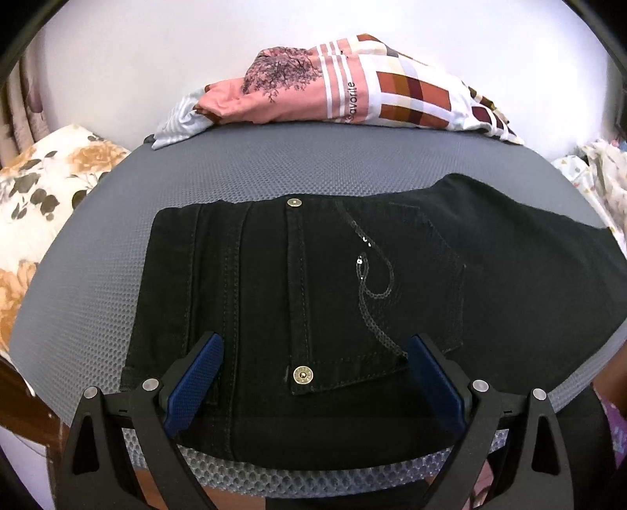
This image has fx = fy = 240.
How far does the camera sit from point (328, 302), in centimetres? ~12.7 centimetres
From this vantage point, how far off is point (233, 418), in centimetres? ~9.1 centimetres
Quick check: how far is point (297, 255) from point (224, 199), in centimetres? ~14.9 centimetres
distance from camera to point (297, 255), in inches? ~5.5 inches
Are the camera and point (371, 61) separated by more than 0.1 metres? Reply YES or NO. YES
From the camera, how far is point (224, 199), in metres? ~0.242 metres
